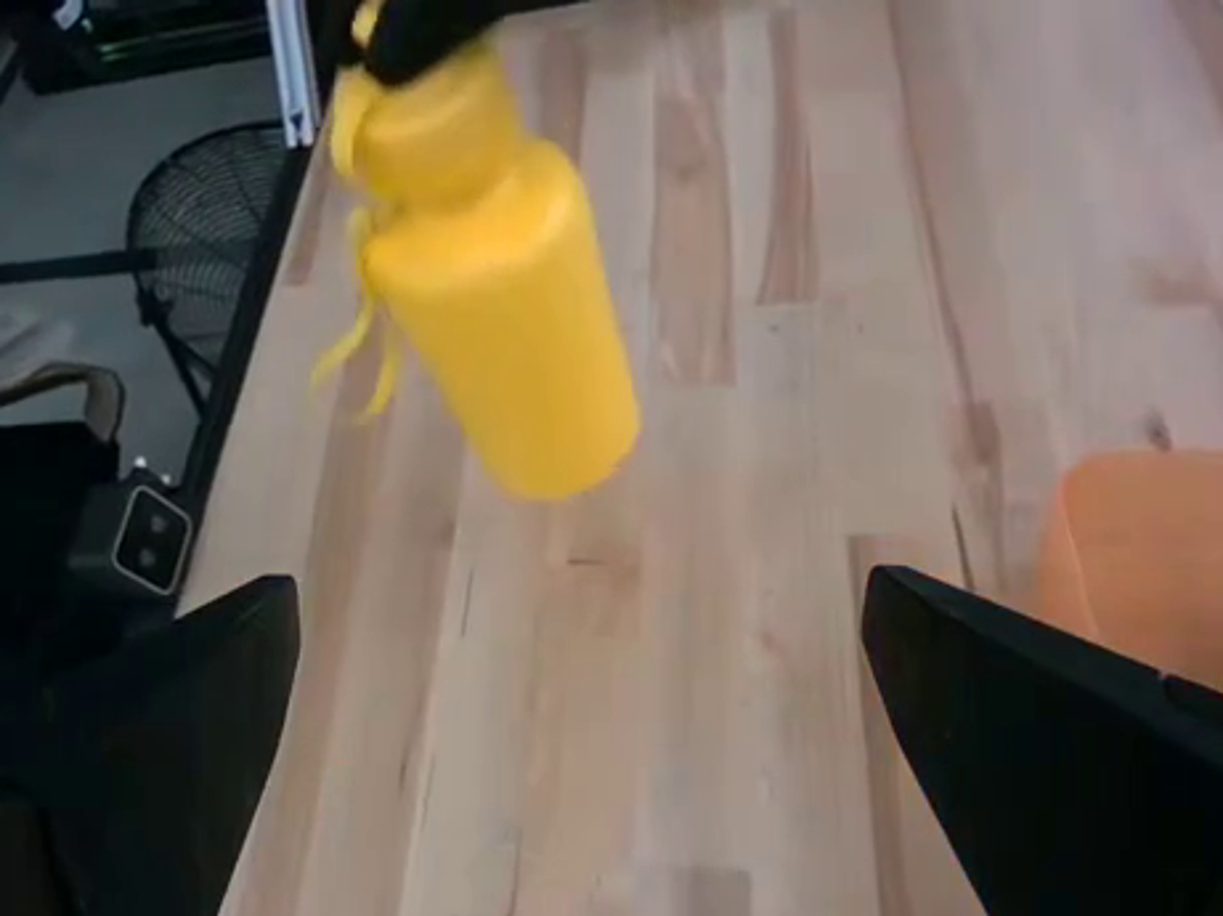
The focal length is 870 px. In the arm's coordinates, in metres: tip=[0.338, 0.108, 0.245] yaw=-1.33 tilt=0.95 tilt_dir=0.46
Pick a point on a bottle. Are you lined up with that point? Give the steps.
Bottle: at (476, 229)
Going straight down, the gripper lands at: (747, 869)
Error right in the image ≈ -0.042 m
Error up in the image ≈ 0.144 m
Image right, in the arm's axes = (cos(yaw), sin(yaw)) = (cos(-1.33), sin(-1.33)) = (0.238, -0.971)
Image up, in the arm's axes = (-sin(yaw), cos(yaw)) = (0.971, 0.238)
Move = error right × image right + error up × image up = -0.042 × (0.238, -0.971) + 0.144 × (0.971, 0.238) = (0.130, 0.075) m
Goal = tip + move = (0.338, 0.108) + (0.130, 0.075) = (0.468, 0.183) m
Distance to move = √(0.130² + 0.075²) = 0.150 m
Lined up (within 0.02 m)? 0.150 ≥ 0.02, so no
